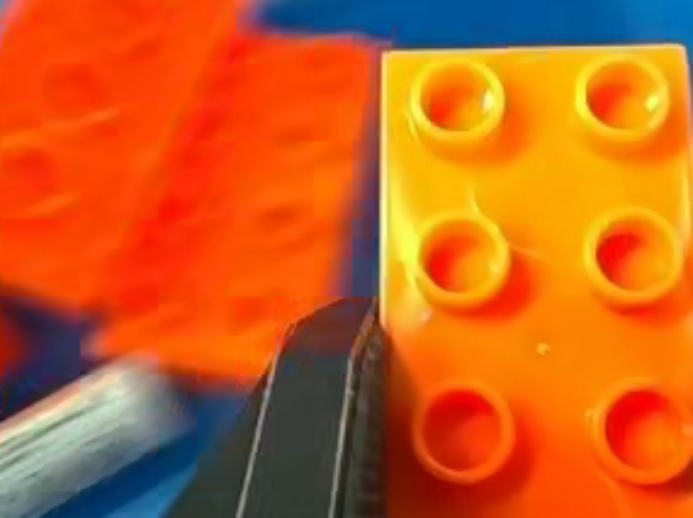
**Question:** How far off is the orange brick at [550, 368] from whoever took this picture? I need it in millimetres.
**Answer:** 86 mm or so.

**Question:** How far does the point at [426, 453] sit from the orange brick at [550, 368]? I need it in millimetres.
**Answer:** About 14 mm, straight-line.

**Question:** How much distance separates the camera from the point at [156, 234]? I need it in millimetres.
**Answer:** Depth: 140 mm.

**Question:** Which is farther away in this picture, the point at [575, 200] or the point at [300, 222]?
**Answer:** The farther one is the point at [300, 222].

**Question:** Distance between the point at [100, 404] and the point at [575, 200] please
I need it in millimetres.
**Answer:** It comes to 74 mm.

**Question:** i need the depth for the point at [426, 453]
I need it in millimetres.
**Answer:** The point at [426, 453] sits about 83 mm away.

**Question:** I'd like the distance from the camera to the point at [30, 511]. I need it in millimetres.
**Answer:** Roughly 133 mm.

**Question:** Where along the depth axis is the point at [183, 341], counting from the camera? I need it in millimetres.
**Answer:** Looks like 135 mm.

